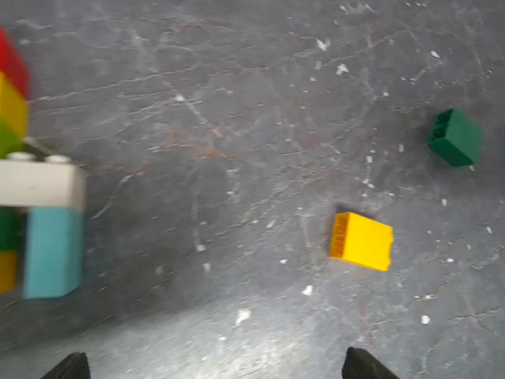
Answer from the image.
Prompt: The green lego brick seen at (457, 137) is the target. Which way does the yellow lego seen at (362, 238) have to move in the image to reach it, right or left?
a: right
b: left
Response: a

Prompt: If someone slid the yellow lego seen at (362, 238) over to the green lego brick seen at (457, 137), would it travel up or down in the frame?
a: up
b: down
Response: a

